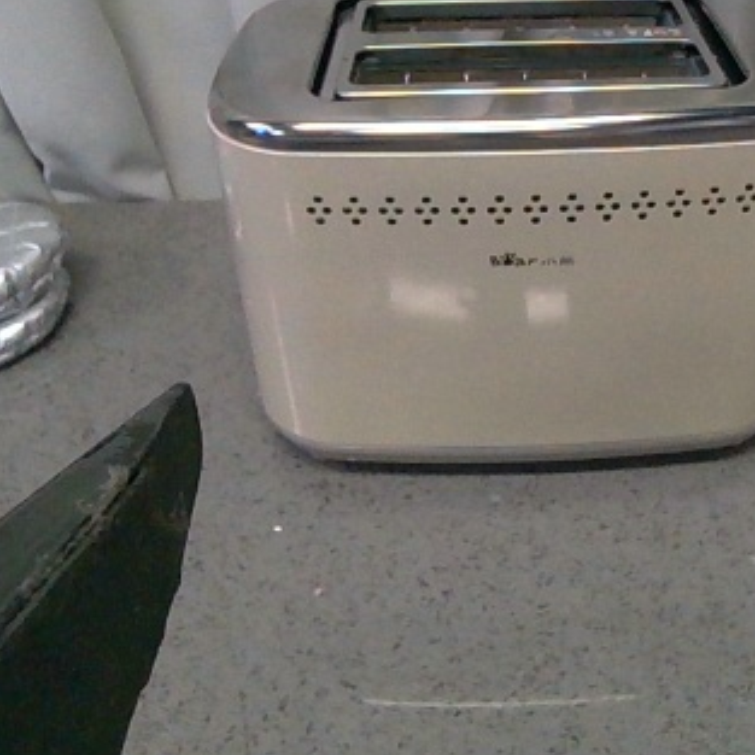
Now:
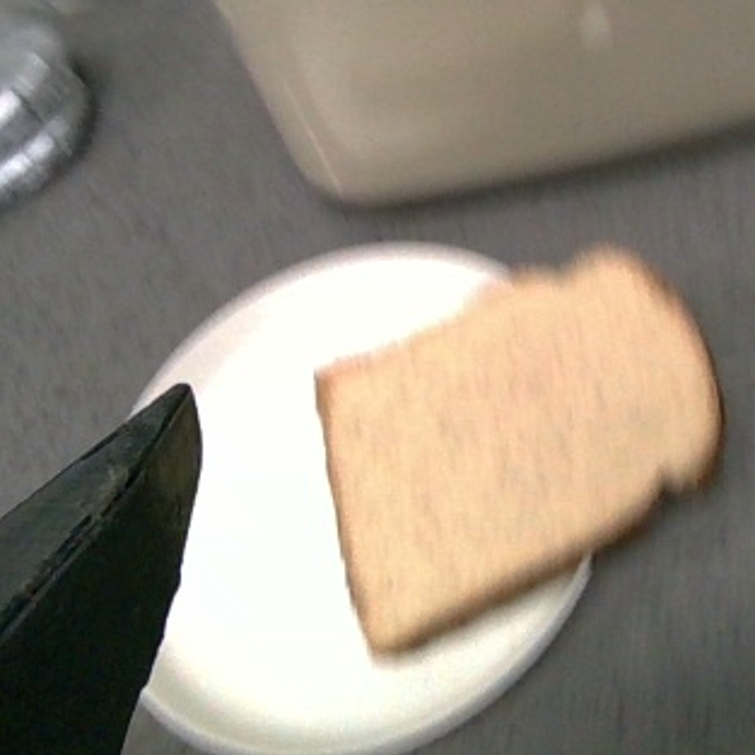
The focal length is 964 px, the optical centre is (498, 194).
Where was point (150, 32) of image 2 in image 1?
[143, 242]
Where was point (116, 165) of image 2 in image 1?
[79, 365]
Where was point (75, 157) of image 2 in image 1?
[40, 348]
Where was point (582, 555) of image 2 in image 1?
out of view
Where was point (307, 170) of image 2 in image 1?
[272, 410]
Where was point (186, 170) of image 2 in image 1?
[148, 384]
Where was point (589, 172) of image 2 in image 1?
[540, 465]
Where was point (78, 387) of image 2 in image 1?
out of view
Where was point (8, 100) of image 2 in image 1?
out of view
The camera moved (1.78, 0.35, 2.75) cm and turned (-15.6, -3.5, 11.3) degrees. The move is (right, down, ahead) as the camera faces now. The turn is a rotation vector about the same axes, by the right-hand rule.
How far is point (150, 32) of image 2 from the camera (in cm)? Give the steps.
Match in image 1: (143, 242)
Lens distortion: small
Without the rotation = (143, 242) rotated by (15.6, 3.5, -11.3) degrees = (194, 43)
Parallax in x = 194 - 150 = 44 px
Pixels from centre = 194 - 498 = -304 px
Depth = (focal length × move right - pixels from centre × move ahead) / parallax = (964 × 1.78 - (-304) × 2.75) / 44 = (1715.92 - (-836)) / 44 = 2551.92 / 44 = 58.0 cm
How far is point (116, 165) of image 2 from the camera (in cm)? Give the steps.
Match in image 1: (79, 365)
Lens distortion: small
Without the rotation = (79, 365) rotated by (15.6, 3.5, -11.3) degrees = (169, 171)
Parallax in x = 169 - 116 = 53 px
Pixels from centre = 169 - 498 = -329 px
Depth = (focal length × move right - pixels from centre × move ahead) / parallax = (964 × 1.78 - (-329) × 2.75) / 53 = (1715.92 - (-904.75)) / 53 = 2620.67 / 53 = 49.4 cm
